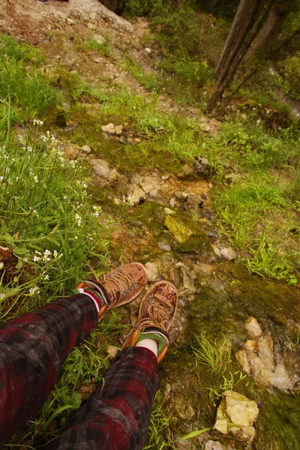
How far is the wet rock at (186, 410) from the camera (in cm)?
158.2
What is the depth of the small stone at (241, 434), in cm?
147.5
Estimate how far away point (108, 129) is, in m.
3.678
